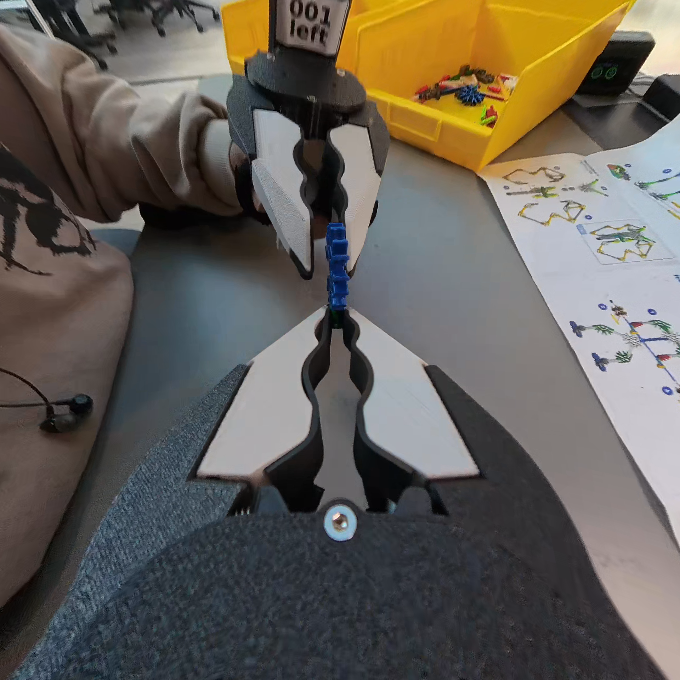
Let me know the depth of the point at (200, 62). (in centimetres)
244.7 cm
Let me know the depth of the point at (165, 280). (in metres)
0.287 m
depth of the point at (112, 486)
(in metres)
0.194 m
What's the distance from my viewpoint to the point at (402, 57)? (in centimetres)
40.0 cm
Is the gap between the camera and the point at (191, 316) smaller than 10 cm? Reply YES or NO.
NO
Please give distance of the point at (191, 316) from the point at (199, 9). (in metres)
4.759 m
